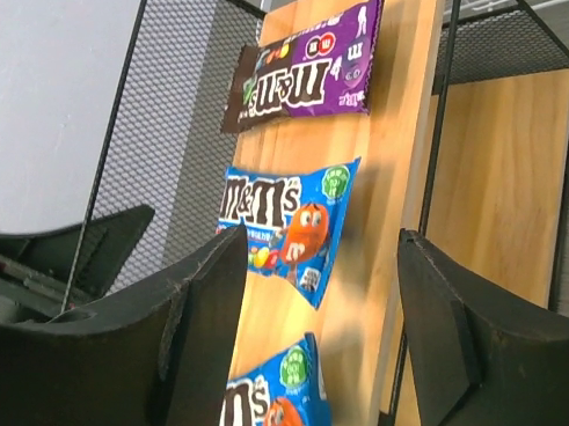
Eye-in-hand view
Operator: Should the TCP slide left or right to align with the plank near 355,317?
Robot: Right
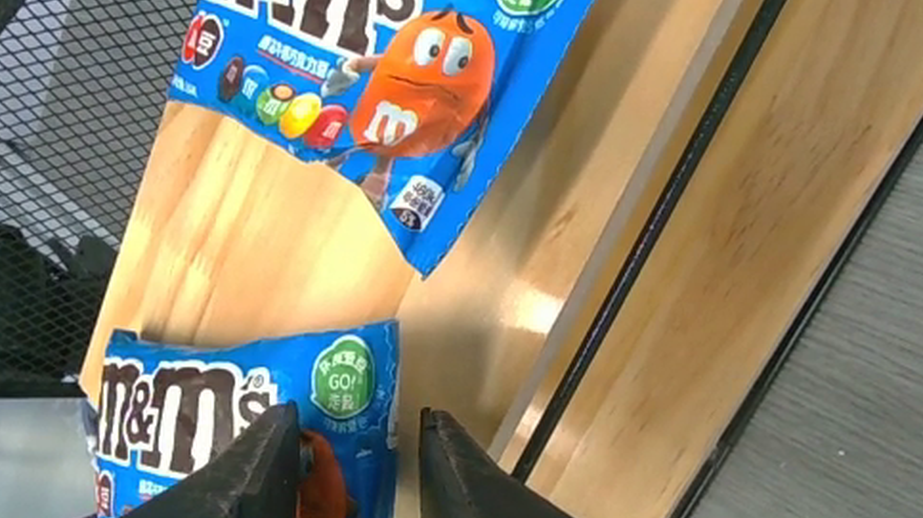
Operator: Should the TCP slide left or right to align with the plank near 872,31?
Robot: Right
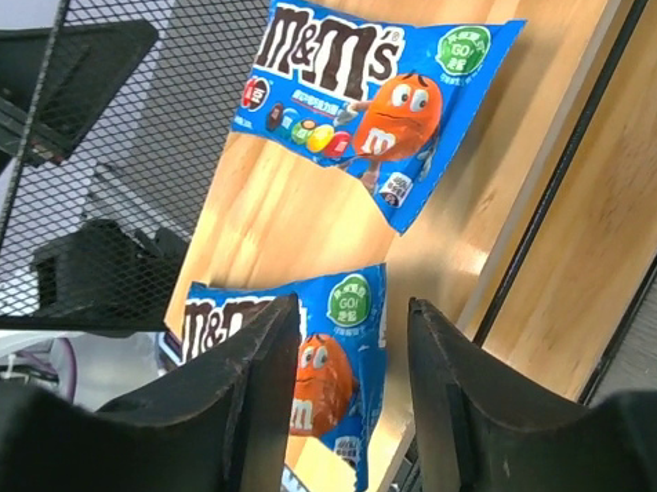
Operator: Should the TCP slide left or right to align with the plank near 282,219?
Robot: Left
